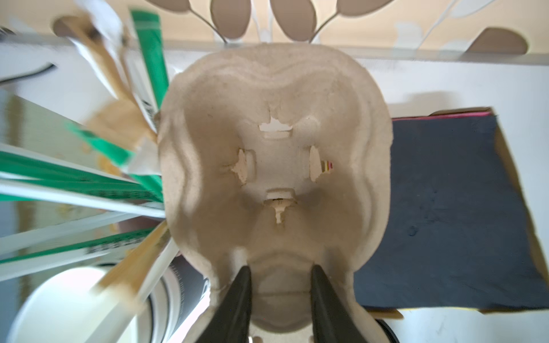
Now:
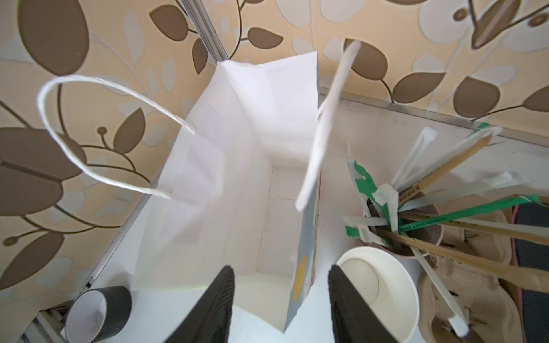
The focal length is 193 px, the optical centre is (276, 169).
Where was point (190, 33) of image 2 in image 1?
out of view
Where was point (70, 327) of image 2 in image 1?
out of view
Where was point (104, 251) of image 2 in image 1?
out of view
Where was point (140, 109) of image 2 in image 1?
out of view
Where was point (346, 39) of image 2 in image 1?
out of view
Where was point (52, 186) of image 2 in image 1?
out of view
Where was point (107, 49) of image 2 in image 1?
out of view
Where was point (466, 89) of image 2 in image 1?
[282, 12]
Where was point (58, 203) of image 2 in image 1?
out of view
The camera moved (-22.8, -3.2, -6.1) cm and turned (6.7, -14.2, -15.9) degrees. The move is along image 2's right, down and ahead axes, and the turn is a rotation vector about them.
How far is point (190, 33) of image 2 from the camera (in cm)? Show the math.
Same point in image 1: out of view, so can't triangulate
Estimated depth ≈ 50.7 cm
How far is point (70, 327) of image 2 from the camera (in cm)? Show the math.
Same point in image 1: out of view, so can't triangulate
Estimated depth ≈ 35.8 cm
